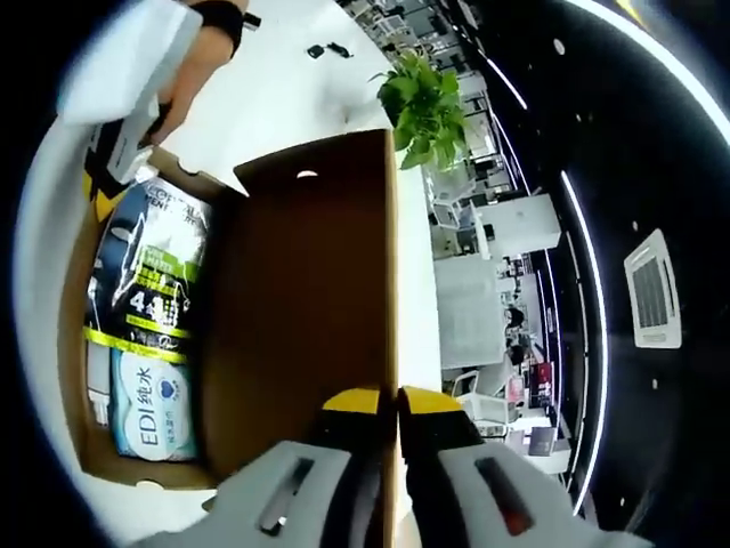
Distance from camera: which is greater, the spot at pixel (186, 193) or the spot at pixel (419, 172)?
Answer:
Probably the spot at pixel (419, 172).
Which one is more in the foreground, the spot at pixel (289, 291) or the spot at pixel (487, 192)?
Answer:
The spot at pixel (289, 291) is closer.
Depth reading at the spot at pixel (345, 402) (centimeters)?
Answer:
Around 8.8 centimeters.
